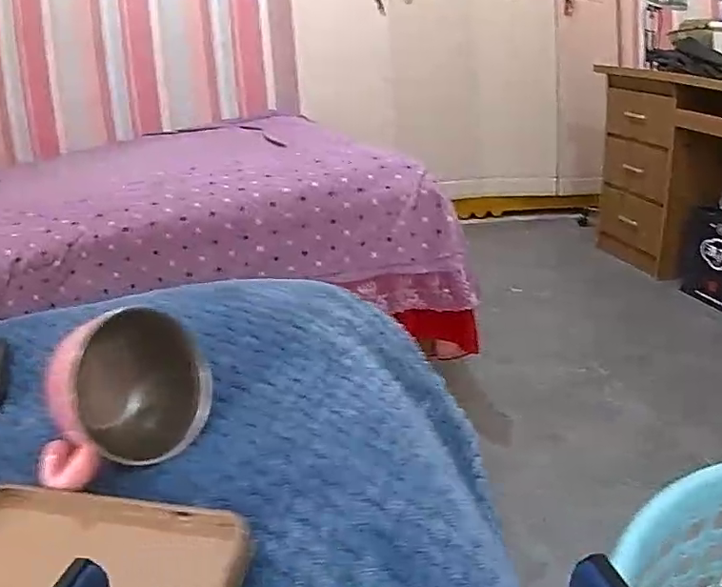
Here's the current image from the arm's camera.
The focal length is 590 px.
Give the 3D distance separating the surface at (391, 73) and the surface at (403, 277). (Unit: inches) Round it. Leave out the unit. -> 61
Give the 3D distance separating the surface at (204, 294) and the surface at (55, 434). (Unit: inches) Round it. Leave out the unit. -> 7
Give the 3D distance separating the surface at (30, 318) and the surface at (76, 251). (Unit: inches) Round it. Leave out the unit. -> 21
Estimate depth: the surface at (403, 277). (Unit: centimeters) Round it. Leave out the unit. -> 107
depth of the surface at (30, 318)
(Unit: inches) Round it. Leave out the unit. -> 16
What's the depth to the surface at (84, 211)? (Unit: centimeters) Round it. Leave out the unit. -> 98
